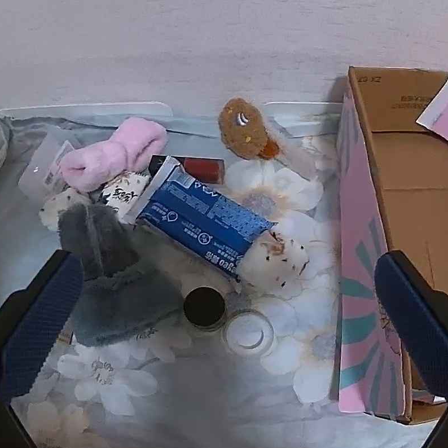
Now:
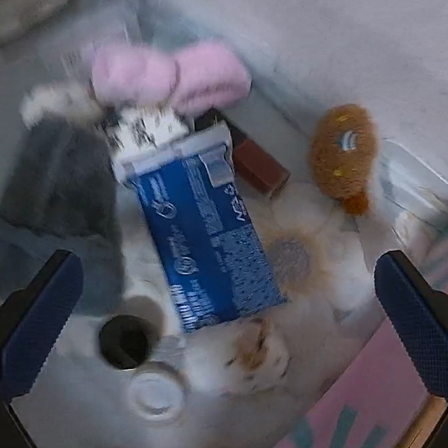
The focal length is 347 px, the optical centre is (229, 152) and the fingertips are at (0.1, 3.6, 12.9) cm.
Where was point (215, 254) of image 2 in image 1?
[215, 221]
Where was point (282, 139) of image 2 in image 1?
[205, 147]
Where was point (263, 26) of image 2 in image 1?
[151, 90]
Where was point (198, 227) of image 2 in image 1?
[195, 213]
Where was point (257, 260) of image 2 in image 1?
[240, 210]
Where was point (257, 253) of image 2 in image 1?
[237, 207]
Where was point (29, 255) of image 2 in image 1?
[112, 289]
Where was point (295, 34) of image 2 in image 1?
[173, 84]
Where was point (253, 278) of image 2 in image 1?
[245, 221]
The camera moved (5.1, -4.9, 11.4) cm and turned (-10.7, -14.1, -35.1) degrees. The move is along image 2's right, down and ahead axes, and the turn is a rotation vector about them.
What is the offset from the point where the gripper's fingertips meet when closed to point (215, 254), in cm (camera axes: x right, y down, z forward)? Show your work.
Match in image 1: (215, 221)
Lens distortion: small
Corrected for the turn = (215, 221) rotated by (10.7, 14.1, 35.1) degrees = (278, 164)
Disparity in y = 164 − 254 = -90 px
Pixels from centre = 164 − 152 = 12 px
Depth = (focal length × move down − pixels from centre × move ahead) ÷ disparity = (347 × (-4.9) − 12 × 11.4) ÷ (-90) = (-1700.3 − 136.8) ÷ (-90) = -1837.1 ÷ (-90) = 20.4 cm
Right of the camera ≈ -0.9 cm
Down from the camera ≈ 6.2 cm
From the fingertips = (right, down, depth) − fingertips = (-0.9, 6.2, 20.4) − (0.1, 3.6, 12.9) = (-1.0, 2.6, 7.5) cm
If I closed now, would that point be between the fingertips? no
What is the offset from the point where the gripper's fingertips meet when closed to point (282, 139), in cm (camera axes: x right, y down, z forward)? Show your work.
Match in image 1: (205, 147)
Lens distortion: small
Corrected for the turn = (205, 147) rotated by (10.7, 14.1, 35.1) degrees = (314, 97)
Disparity in y = 97 − 139 = -42 px
Pixels from centre = 97 − 152 = -55 px
Depth = (focal length × move down − pixels from centre × move ahead) ÷ disparity = (347 × (-4.9) − (-55) × 11.4) ÷ (-42) = (-1700.3 − (-627)) ÷ (-42) = -1073.3 ÷ (-42) = 25.6 cm
Right of the camera = (x − centre x) × depth ÷ focal length = (282 − 229) × 25.6 ÷ 347 = 3.9 cm
Down from the camera = (y − centre y) × depth ÷ focal length = (139 − 152) × 25.6 ÷ 347 = -1.0 cm
From the fingertips = (right, down, depth) − fingertips = (3.9, -1.0, 25.6) − (0.1, 3.6, 12.9) = (3.8, -4.6, 12.7) cm
If I closed now, would that point be between the fingertips? no
